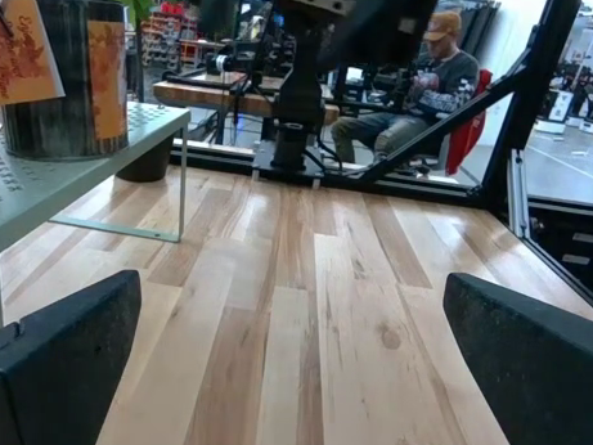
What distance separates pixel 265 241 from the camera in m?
0.535

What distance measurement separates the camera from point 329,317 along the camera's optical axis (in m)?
0.407

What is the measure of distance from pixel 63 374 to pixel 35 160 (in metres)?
0.218

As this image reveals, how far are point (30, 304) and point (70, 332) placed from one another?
333 millimetres

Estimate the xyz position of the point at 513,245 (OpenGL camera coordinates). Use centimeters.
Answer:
(33.0, -3.5, -66.8)

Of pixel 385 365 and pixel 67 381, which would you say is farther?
pixel 385 365

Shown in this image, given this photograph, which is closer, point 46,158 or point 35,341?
point 35,341

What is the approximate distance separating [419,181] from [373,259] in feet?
1.111

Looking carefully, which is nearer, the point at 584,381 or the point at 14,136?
the point at 584,381

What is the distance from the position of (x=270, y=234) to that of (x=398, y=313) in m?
0.198

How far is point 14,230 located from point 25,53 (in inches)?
4.25

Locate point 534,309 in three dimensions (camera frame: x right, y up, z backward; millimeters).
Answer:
(47, -17, -87)

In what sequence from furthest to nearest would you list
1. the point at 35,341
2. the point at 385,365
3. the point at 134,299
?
the point at 385,365, the point at 134,299, the point at 35,341

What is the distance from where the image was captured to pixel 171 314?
36.5 cm

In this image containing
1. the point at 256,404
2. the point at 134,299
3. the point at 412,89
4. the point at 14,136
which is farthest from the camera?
the point at 412,89

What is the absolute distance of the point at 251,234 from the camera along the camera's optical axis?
545mm

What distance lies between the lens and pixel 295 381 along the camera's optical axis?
32.0 centimetres

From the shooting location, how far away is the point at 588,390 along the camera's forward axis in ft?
0.232

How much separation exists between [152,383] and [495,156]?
2.238 feet

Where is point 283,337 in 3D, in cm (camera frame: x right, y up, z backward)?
(-1.2, -10.1, -36.5)

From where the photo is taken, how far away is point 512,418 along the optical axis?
0.288ft

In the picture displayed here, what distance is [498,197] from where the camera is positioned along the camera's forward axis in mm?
777

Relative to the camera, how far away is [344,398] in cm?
31.4
